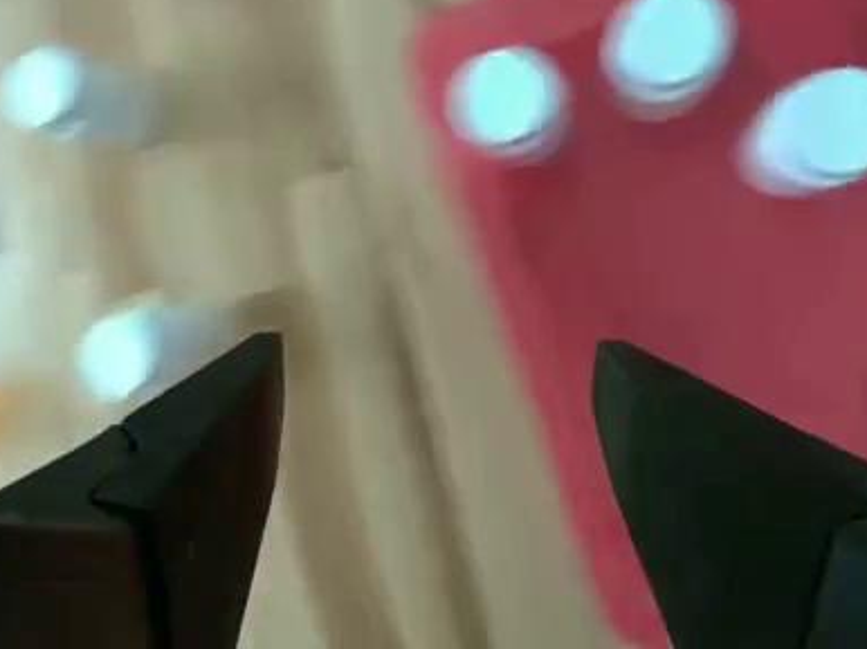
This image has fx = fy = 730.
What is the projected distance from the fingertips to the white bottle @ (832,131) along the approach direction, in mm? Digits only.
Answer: 141
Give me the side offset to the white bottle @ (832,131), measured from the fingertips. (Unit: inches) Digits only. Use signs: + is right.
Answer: +5.4
